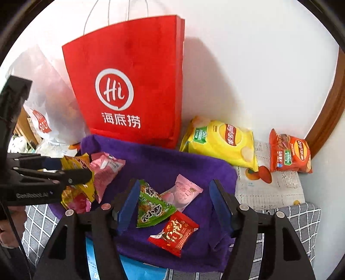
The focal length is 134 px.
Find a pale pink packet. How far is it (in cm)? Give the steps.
Location: (185, 191)
Edge pixels: (173, 185), (191, 202)
Size in pixels = √((191 - 173)² + (202 - 185)²) = 25 px
True size ≈ 4.2 cm
Distance from the camera = focal length · true size / size in pixels = 134 · 4.2 / 25 = 22.5 cm
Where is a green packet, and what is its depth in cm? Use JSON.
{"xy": [153, 206], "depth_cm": 18.1}
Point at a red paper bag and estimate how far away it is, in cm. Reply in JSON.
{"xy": [129, 86], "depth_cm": 18.8}
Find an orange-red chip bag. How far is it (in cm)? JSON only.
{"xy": [289, 152], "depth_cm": 26.2}
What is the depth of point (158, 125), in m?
0.234
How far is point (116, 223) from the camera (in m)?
0.062
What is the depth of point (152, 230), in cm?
18.4
